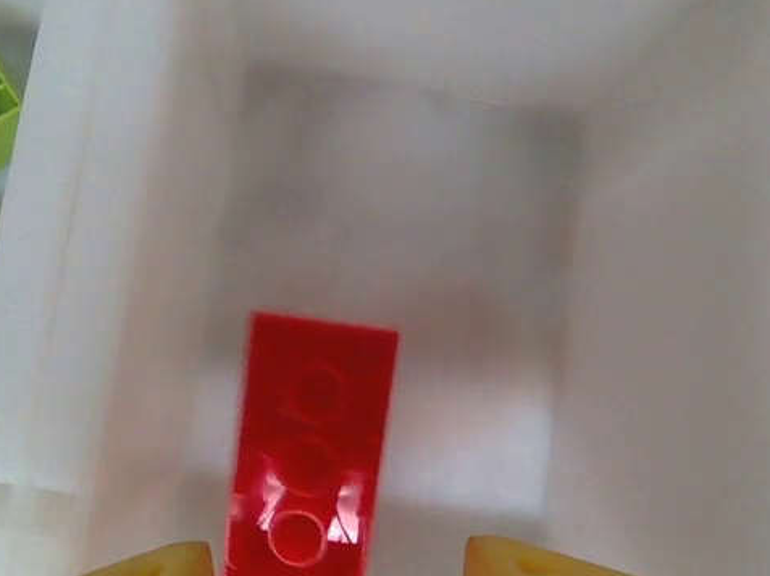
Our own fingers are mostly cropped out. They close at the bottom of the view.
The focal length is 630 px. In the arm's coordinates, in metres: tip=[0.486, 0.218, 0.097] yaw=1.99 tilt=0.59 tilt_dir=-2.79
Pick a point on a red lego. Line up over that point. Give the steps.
Red lego: pixel (318, 379)
Spot straight below the gripper: (334, 545)
Error right in the image ~ -0.002 m
Error up in the image ~ 0.029 m
Image right, in the arm's axes = (cos(yaw), sin(yaw)) = (cos(1.99), sin(1.99)) = (-0.407, 0.913)
Image up, in the arm's axes = (-sin(yaw), cos(yaw)) = (-0.913, -0.407)
Move = error right * image right + error up * image up = -0.002 * (-0.407, 0.913) + 0.029 * (-0.913, -0.407) = (-0.026, -0.014) m
Target = tip + move = (0.486, 0.218) + (-0.026, -0.014) = (0.460, 0.204) m
Length of the move = sqrt((-0.026)**2 + (-0.014)**2) = 0.030 m
Lined up to begin with (within 0.02 m)? 0.030 >= 0.02, so no
